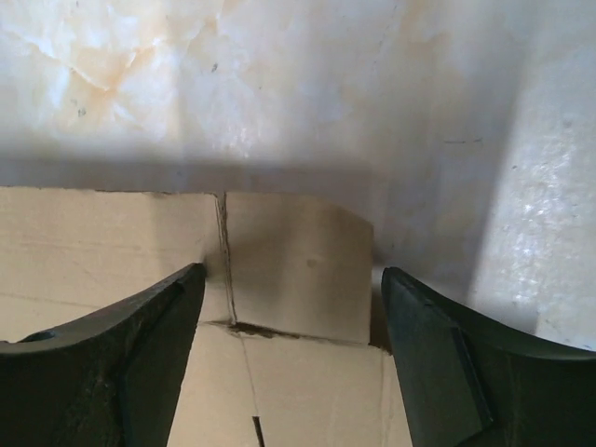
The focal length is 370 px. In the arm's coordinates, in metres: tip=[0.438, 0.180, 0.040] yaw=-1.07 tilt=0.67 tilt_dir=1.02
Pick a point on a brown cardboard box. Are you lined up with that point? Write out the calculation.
Brown cardboard box: at (286, 258)
Where the gripper would land if it went straight down: (288, 275)
Offset right in the image ≈ -0.002 m
Offset up in the image ≈ 0.008 m
Image right, in the arm's axes = (cos(yaw), sin(yaw)) = (cos(-1.07), sin(-1.07)) = (0.480, -0.877)
Image up, in the arm's axes = (-sin(yaw), cos(yaw)) = (0.877, 0.480)
Move = offset right * image right + offset up * image up = -0.002 * (0.480, -0.877) + 0.008 * (0.877, 0.480) = (0.006, 0.006) m
New position = tip + move = (0.438, 0.180) + (0.006, 0.006) = (0.444, 0.186) m
Distance to move = sqrt(0.006^2 + 0.006^2) = 0.008 m
Lined up (within 0.02 m)? 0.008 < 0.02, so yes
